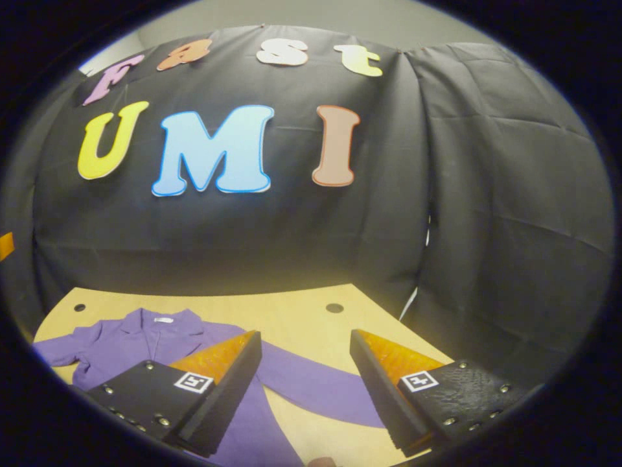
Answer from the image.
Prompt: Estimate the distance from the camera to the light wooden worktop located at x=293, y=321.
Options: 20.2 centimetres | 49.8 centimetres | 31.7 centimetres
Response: 49.8 centimetres

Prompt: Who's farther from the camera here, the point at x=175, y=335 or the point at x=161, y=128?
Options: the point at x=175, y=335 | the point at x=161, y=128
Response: the point at x=161, y=128

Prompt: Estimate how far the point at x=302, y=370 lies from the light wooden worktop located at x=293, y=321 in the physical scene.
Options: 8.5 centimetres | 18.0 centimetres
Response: 18.0 centimetres

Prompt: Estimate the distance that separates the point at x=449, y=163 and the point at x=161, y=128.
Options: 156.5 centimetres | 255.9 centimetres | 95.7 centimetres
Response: 95.7 centimetres

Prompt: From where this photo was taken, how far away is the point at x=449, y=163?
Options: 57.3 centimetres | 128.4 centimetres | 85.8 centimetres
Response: 57.3 centimetres

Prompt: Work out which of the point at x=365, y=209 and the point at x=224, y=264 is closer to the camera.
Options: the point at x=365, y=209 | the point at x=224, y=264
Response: the point at x=224, y=264

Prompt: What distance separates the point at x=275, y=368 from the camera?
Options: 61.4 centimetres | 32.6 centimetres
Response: 32.6 centimetres

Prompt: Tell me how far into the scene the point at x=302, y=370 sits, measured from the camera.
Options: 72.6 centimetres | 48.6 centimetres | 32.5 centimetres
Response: 32.5 centimetres

